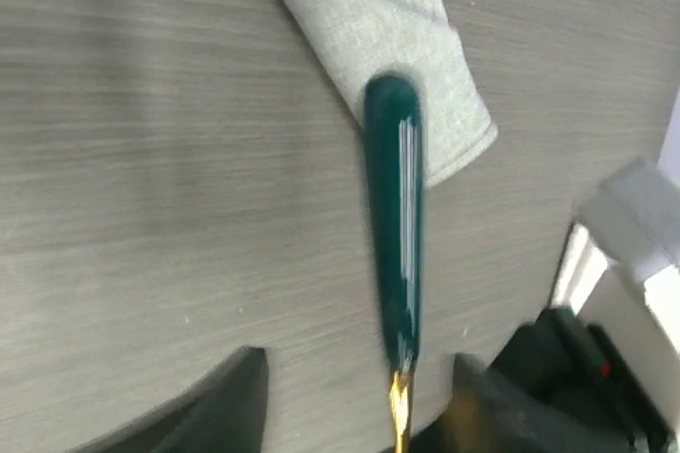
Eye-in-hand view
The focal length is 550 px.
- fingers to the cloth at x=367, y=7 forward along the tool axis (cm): 22
